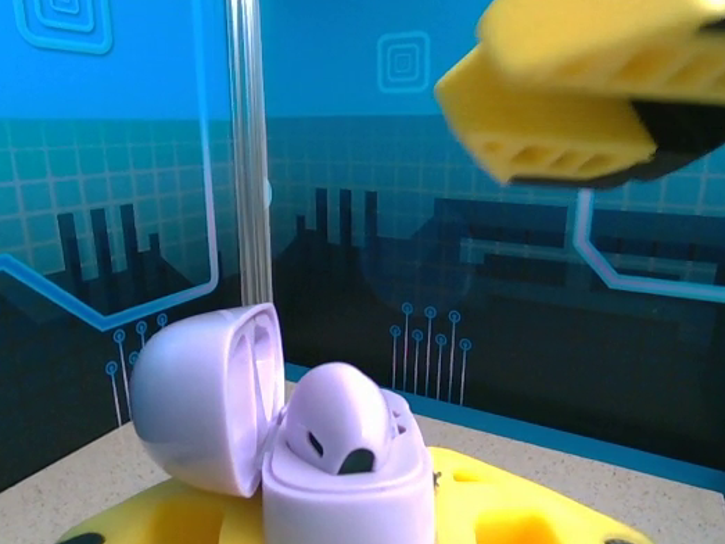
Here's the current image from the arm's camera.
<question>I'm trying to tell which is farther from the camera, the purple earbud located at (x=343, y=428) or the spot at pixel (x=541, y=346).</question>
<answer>the spot at pixel (x=541, y=346)</answer>
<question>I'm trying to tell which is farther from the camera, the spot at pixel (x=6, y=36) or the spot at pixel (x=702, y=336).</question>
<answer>the spot at pixel (x=702, y=336)</answer>
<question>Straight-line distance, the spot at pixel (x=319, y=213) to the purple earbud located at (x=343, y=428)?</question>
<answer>~794 millimeters</answer>
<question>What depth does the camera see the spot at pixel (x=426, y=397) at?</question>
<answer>~825 millimeters</answer>
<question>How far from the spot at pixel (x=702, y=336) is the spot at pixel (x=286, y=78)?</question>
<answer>~654 millimeters</answer>
